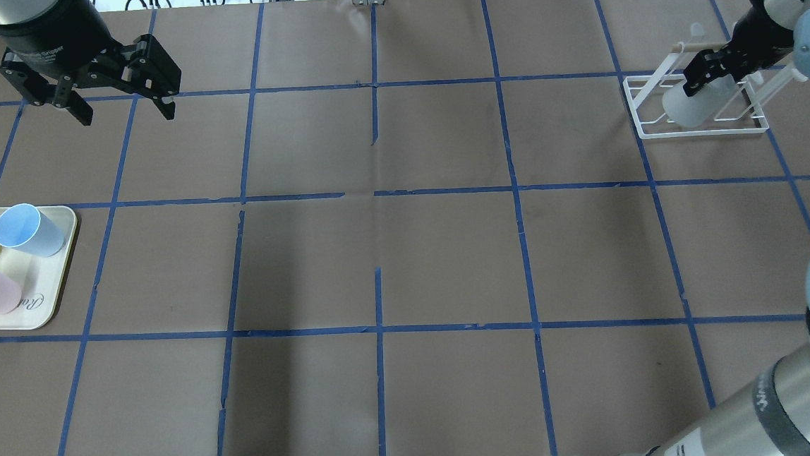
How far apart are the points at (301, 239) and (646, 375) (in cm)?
58.0
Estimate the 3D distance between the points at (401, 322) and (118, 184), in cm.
58.2
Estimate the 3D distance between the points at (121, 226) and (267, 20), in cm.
52.5
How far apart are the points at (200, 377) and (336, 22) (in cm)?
74.0
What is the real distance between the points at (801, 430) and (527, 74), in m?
0.780
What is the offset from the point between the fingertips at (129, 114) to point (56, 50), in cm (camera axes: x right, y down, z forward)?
1.0, -2.6, -14.3
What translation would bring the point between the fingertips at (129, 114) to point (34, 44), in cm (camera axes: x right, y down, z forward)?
0.0, -2.7, -15.4
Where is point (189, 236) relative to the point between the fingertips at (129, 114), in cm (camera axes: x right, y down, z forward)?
-5.3, 15.8, 33.2
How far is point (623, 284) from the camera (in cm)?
79.6
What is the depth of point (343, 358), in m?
0.771
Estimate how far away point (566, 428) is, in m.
0.715
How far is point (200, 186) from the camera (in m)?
0.908
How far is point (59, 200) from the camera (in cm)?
91.0
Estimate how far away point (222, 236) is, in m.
0.867
